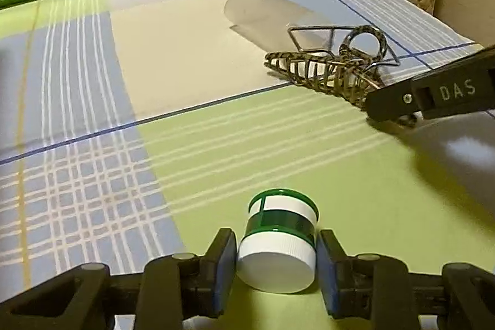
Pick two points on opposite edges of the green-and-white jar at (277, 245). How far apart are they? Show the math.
True span ~ 4.0 cm
Edges: (274, 292), (281, 188)
Span in pixels = sqrt((281 - 274)**2 + (292 - 188)**2) = 104 px
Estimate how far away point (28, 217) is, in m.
0.182
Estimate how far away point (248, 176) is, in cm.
21.6
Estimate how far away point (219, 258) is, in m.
0.119
